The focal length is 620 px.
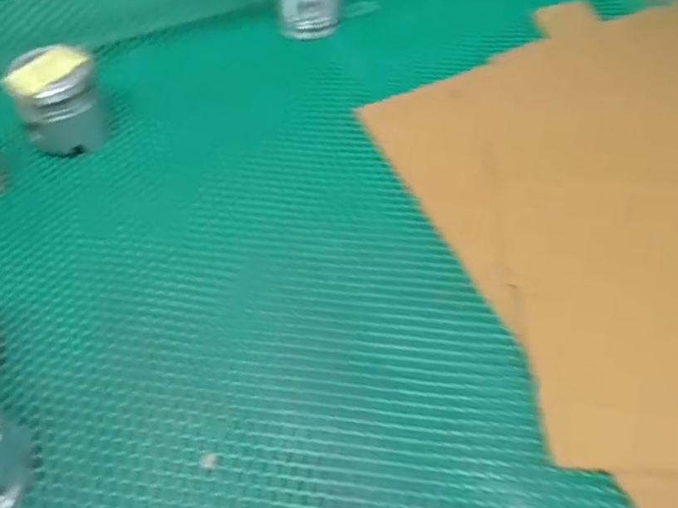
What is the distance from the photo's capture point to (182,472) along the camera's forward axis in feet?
1.642

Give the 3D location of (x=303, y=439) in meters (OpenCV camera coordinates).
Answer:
(-0.030, 0.153, 0.517)

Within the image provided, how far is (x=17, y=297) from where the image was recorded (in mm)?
602

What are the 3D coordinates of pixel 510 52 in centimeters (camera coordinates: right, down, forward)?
(23.3, -27.5, 85.4)

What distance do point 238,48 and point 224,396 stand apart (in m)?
0.516

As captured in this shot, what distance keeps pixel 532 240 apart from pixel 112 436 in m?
0.564

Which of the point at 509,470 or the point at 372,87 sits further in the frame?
the point at 372,87

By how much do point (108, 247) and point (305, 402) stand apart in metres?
0.275

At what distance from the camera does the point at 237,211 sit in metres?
0.662

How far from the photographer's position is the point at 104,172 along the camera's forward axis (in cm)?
69.3

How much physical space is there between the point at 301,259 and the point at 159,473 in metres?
0.242

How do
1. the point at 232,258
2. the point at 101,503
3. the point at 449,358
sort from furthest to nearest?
the point at 232,258 > the point at 449,358 > the point at 101,503

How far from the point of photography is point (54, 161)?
0.700m

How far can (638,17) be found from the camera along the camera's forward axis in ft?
2.754

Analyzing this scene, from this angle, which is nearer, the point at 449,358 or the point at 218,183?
the point at 449,358

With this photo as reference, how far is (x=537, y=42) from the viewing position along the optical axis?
2.803ft

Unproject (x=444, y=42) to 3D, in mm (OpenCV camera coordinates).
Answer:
(146, -296, 869)

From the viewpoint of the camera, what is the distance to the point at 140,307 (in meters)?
0.598

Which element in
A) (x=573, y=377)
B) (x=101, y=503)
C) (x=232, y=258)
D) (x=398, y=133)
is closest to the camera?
(x=101, y=503)

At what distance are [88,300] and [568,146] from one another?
0.612 meters

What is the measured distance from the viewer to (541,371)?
0.789 m

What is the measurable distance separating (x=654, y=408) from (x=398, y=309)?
32.8cm

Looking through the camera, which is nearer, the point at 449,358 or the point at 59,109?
the point at 449,358
